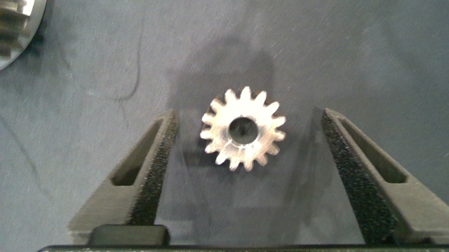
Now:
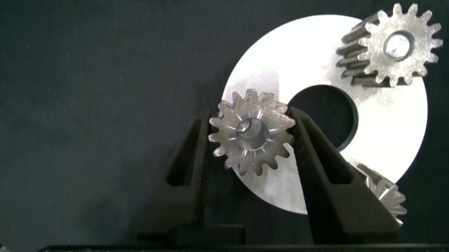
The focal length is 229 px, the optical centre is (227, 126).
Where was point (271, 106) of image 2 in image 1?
moved
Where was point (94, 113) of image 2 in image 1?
out of view
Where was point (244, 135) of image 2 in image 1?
moved
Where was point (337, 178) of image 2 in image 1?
on the gripper
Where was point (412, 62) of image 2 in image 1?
out of view
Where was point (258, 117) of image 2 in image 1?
moved
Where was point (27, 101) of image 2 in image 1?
out of view
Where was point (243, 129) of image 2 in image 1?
moved
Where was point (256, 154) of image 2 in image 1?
moved
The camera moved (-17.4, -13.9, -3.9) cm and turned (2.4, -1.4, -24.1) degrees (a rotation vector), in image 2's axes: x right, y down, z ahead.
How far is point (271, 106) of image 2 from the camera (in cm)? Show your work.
Match in image 1: it moved, so can't triangulate
Estimated depth ≈ 10.5 cm
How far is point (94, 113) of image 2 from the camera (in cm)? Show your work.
Match in image 1: out of view, so can't triangulate
Estimated depth ≈ 17.7 cm
